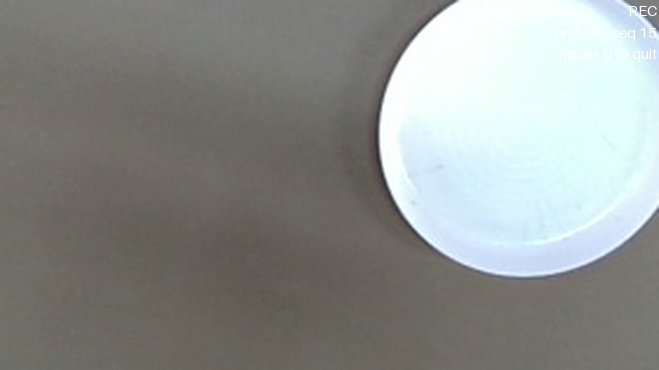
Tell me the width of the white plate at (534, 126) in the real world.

187 millimetres.

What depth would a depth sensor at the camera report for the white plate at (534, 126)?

555 millimetres.

